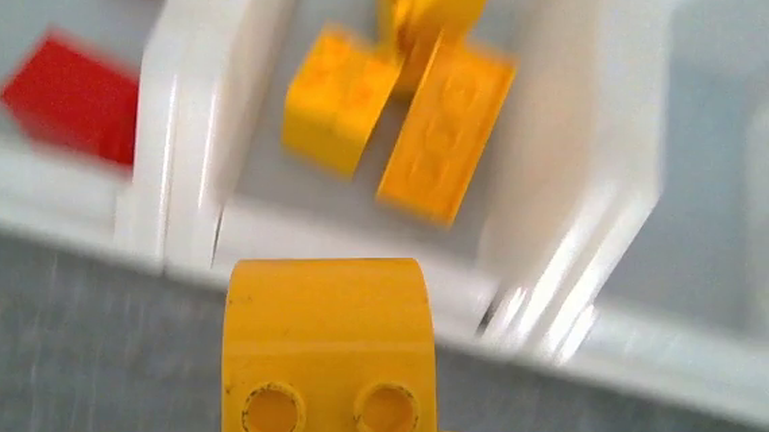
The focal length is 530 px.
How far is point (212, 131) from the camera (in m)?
0.145
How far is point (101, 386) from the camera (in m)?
0.185
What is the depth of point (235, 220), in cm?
16.1
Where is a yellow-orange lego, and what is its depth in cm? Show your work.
Pixel: (462, 93)
Edge pixels: (412, 211), (479, 51)
Size in the image = sqrt((479 - 412)**2 + (211 - 51)**2) = 173 px
True size ~ 6.6 cm
Distance = focal length * true size / size in the image = 530 * 6.6 / 173 = 20.2 cm
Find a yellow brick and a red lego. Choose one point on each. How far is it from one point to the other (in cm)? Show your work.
Yellow brick: at (342, 87), depth ~ 18.4 cm
Red lego: at (72, 99), depth ~ 17.7 cm
Offset in the image plane ~ 9.1 cm
Depth offset = 18.4 - 17.7 = 0.7 cm
Straight-line distance = sqrt(offset in the image plane**2 + depth offset**2) = sqrt(9.1**2 + 0.7**2) = 9.1 cm
